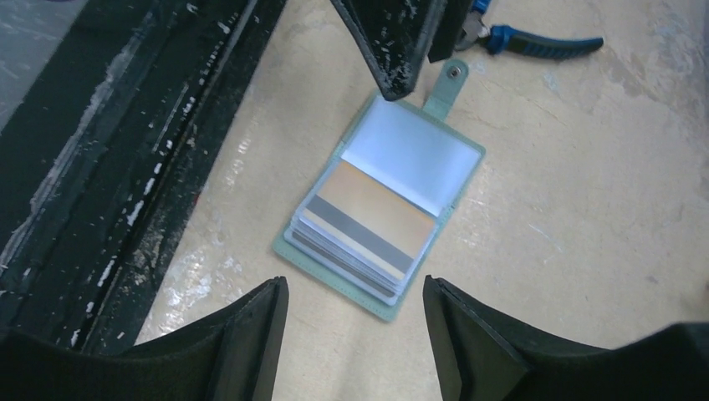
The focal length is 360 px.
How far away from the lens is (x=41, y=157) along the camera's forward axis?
10.23 inches

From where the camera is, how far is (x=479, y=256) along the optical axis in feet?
0.945

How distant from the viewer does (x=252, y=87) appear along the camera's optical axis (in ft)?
0.982

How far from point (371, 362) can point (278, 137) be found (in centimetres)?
18.6

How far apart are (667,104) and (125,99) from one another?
1.575 ft

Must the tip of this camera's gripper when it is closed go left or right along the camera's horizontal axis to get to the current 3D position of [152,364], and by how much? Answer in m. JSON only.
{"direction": "left", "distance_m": 0.027}

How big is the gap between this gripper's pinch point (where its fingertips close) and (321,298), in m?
0.129

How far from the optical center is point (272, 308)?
11.7 cm

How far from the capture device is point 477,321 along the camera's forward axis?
0.090m

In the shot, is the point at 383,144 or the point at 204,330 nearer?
the point at 204,330

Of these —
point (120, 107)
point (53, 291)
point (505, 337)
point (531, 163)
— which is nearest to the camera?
point (505, 337)

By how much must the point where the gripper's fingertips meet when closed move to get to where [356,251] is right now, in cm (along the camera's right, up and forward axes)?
(-0.1, 0.3, 11.3)

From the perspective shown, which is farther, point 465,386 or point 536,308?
point 536,308

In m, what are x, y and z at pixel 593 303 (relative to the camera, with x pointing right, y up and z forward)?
(0.188, -0.080, 0.290)

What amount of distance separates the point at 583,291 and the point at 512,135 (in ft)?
0.462

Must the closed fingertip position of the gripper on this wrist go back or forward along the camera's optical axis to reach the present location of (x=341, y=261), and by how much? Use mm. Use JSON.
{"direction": "forward", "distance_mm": 113}

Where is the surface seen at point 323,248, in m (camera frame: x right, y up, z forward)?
(-0.026, -0.031, 0.259)

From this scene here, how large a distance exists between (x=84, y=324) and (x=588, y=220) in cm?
39.3

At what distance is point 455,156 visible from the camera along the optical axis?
281mm

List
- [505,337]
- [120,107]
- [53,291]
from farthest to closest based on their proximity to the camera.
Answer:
[120,107] > [53,291] > [505,337]

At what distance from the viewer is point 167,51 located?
11.54 inches

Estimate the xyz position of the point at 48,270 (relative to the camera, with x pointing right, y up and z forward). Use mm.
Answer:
(-216, -45, 248)

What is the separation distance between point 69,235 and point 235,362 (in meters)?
0.246

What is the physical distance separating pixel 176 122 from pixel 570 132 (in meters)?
0.335

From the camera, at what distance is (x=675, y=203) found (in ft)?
1.048

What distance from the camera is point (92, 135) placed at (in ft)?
0.886

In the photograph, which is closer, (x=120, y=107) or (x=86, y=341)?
(x=86, y=341)
